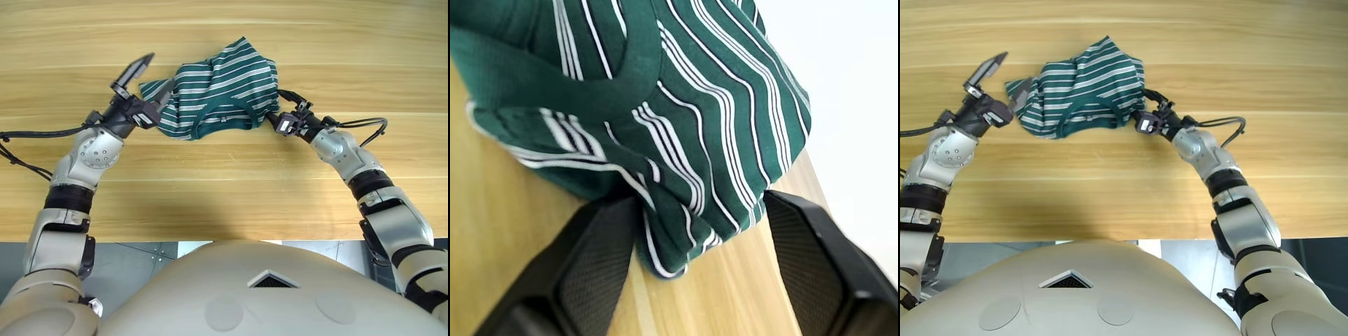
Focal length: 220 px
How far from the camera would you say the point at x=757, y=138 is (m)? 0.15 meters, roughly.
Guess how far the point at x=590, y=26 is from the lens. I need it in m. Estimated at 0.10 meters.
depth check: the point at x=743, y=45 vs the point at x=749, y=177, which is farther Farther: the point at x=743, y=45
Check whether the distance from the camera to the point at x=722, y=114 is below 0.29 meters. (Y/N) Y
Please report the distance between the lens and the point at x=577, y=167. I need it in m. About 0.08 meters from the camera.
Depth estimate for the point at x=489, y=39, please. I need it in m. The point at x=489, y=39 sits about 0.07 meters away.
If you measured straight from the point at x=743, y=45 to the point at x=722, y=114 with a ruler, what would you get (m)? Just about 0.07 meters.
